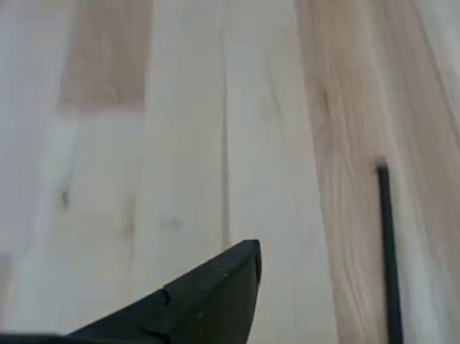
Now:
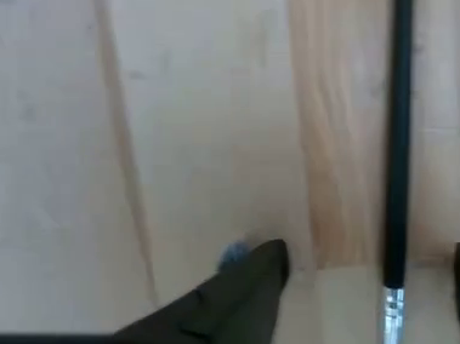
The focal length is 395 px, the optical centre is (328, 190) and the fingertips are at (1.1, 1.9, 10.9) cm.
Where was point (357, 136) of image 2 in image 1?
[366, 289]
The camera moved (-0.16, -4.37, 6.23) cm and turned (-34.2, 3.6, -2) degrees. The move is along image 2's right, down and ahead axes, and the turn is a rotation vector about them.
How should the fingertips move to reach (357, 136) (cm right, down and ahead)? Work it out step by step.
Match in image 1: (366, 289)
Lens distortion: small
With the camera's turn undone = (366, 289) rotated by (34.2, -3.6, 2) degrees = (342, 46)
Parallax in y = 46 - 136 = -90 px
Pixels from centre = 46 - 190 = -144 px
Depth = (focal length · move down - pixels from centre · move ahead) / parallax = (395 · (-4.37) - (-144) · 6.23) / (-90) = (-1726.15 - (-897.12)) / (-90) = -829.03 / (-90) = 9.2 cm
Right of the camera = (x - centre x) · depth / focal length = (357 - 328) · 9.2 / 395 = 0.7 cm
Down from the camera = (y - centre y) · depth / focal length = (136 - 190) · 9.2 / 395 = -1.3 cm
From the fingertips = (right, down, depth) - fingertips = (0.7, -1.3, 9.2) - (1.1, 1.9, 10.9) = (-0.4, -3.2, -1.7) cm
Would closing now pinch that exact spot? no
